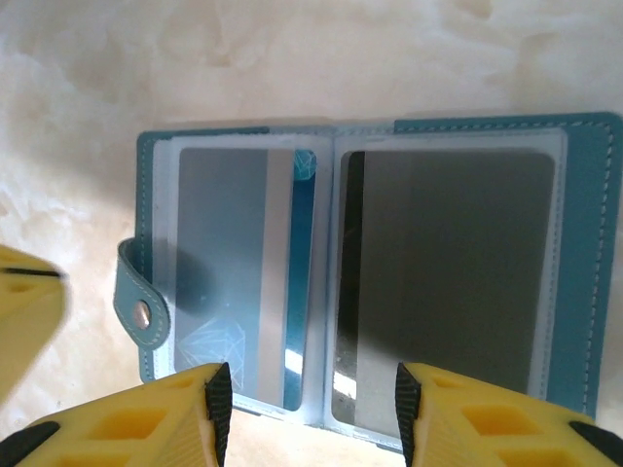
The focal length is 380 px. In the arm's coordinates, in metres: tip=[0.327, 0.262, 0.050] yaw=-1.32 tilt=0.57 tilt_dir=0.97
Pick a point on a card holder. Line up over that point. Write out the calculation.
Card holder: at (584, 264)
Going straight down, the gripper lands at: (346, 349)
Error right in the image ≈ 0.063 m
Error up in the image ≈ 0.028 m
Image right, in the arm's axes = (cos(yaw), sin(yaw)) = (cos(-1.32), sin(-1.32)) = (0.248, -0.969)
Image up, in the arm's axes = (-sin(yaw), cos(yaw)) = (0.969, 0.248)
Move = error right × image right + error up × image up = 0.063 × (0.248, -0.969) + 0.028 × (0.969, 0.248) = (0.043, -0.054) m
Goal = tip + move = (0.327, 0.262) + (0.043, -0.054) = (0.370, 0.208) m
Distance to move = √(0.043² + (-0.054)²) = 0.069 m
Already lined up (within 0.02 m)? 0.069 ≥ 0.02, so no
